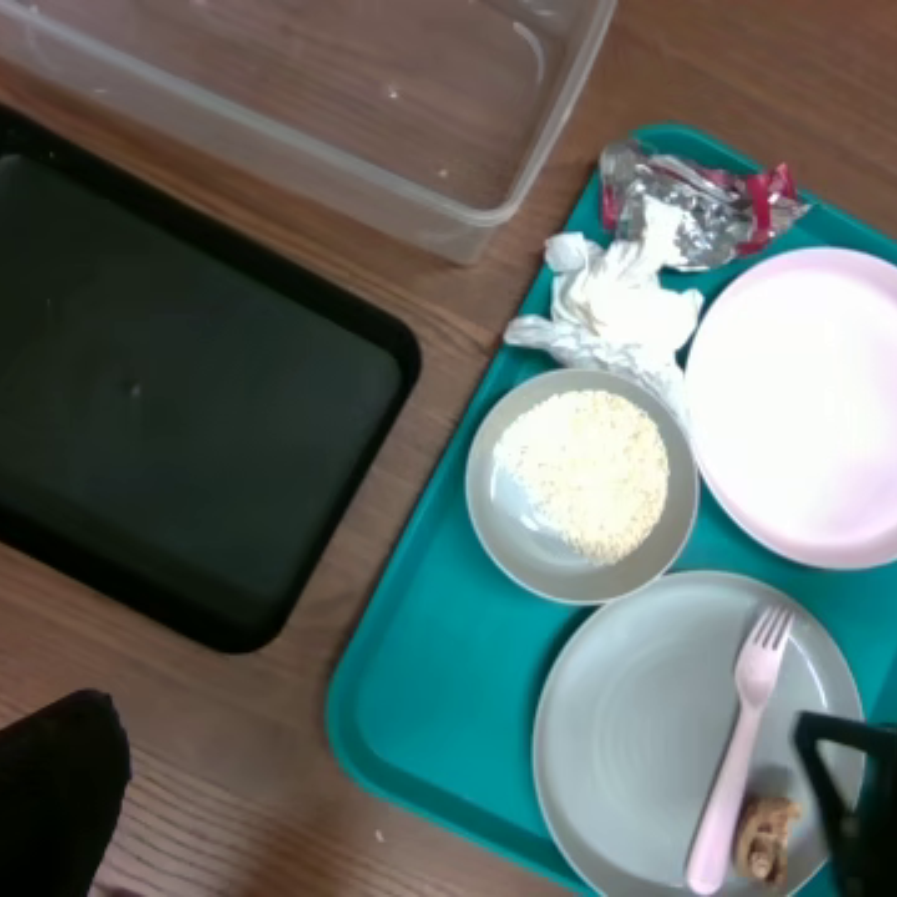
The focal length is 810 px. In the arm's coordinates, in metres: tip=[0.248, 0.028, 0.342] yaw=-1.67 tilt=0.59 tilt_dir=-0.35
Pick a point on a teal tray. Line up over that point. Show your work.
Teal tray: at (462, 636)
Where the gripper would land: (402, 587)
Error right in the image ~ 0.033 m
Error up in the image ~ -0.026 m
Image right, in the arm's axes = (cos(yaw), sin(yaw)) = (cos(-1.67), sin(-1.67)) = (-0.099, -0.995)
Image up, in the arm's axes = (-sin(yaw), cos(yaw)) = (0.995, -0.099)
Move = error right * image right + error up * image up = 0.033 * (-0.099, -0.995) + (-0.026) * (0.995, -0.099) = (-0.029, -0.030) m
Goal = tip + move = (0.248, 0.028) + (-0.029, -0.030) = (0.219, -0.002) m
Distance to move = sqrt((-0.029)**2 + (-0.030)**2) = 0.042 m
Lined up already (within 0.02 m)? 0.042 >= 0.02, so no
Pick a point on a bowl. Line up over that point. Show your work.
Bowl: at (544, 564)
Where the gripper would land: (402, 587)
Error right in the image ~ 0.074 m
Error up in the image ~ 0.013 m
Image right, in the arm's axes = (cos(yaw), sin(yaw)) = (cos(-1.67), sin(-1.67)) = (-0.099, -0.995)
Image up, in the arm's axes = (-sin(yaw), cos(yaw)) = (0.995, -0.099)
Move = error right * image right + error up * image up = 0.074 * (-0.099, -0.995) + 0.013 * (0.995, -0.099) = (0.006, -0.075) m
Goal = tip + move = (0.248, 0.028) + (0.006, -0.075) = (0.254, -0.047) m
Distance to move = sqrt(0.006**2 + (-0.075)**2) = 0.075 m
Lined up already (within 0.02 m)? 0.075 >= 0.02, so no
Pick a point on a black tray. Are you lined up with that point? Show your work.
Black tray: at (68, 362)
Where the gripper would land: (402, 587)
Error right in the image ~ -0.178 m
Error up in the image ~ 0.117 m
Image right, in the arm's axes = (cos(yaw), sin(yaw)) = (cos(-1.67), sin(-1.67)) = (-0.099, -0.995)
Image up, in the arm's axes = (-sin(yaw), cos(yaw)) = (0.995, -0.099)
Move = error right * image right + error up * image up = -0.178 * (-0.099, -0.995) + 0.117 * (0.995, -0.099) = (0.134, 0.166) m
Goal = tip + move = (0.248, 0.028) + (0.134, 0.166) = (0.382, 0.194) m
Distance to move = sqrt(0.134**2 + 0.166**2) = 0.213 m
Lined up (within 0.02 m)? 0.213 >= 0.02, so no
